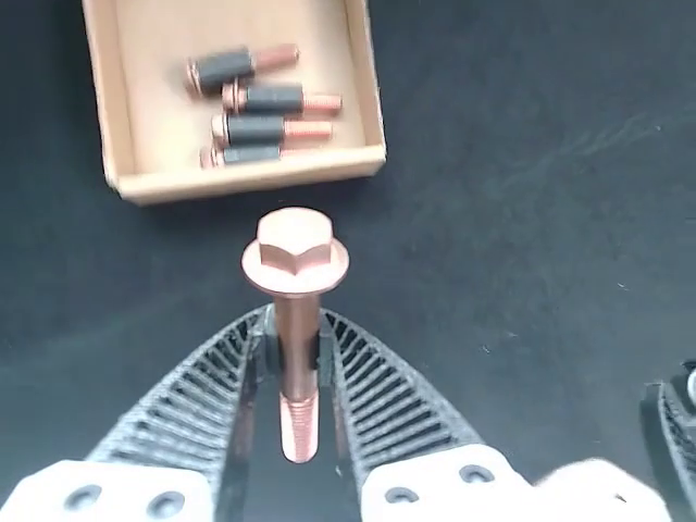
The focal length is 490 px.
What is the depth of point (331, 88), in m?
0.318
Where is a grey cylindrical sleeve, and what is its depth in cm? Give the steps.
Position in the image: (245, 129)
Edges: (227, 129), (283, 129)
Size in pixels = 283 - 227 = 56 px
Actual size ≈ 3.3 cm
Distance from the camera = focal length · actual size / size in pixels = 490 · 3.3 / 56 = 28.9 cm
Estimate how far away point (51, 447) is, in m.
0.274
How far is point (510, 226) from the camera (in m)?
0.334
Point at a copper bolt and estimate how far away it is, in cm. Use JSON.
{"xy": [296, 261], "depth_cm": 10.2}
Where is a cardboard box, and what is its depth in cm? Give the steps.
Position in the image: (156, 129)
Edges: (98, 104), (374, 69)
Size in pixels = √((374 - 98)² + (104 - 69)²) = 278 px
Actual size ≈ 15.7 cm
Distance from the camera = focal length · actual size / size in pixels = 490 · 15.7 / 278 = 27.7 cm
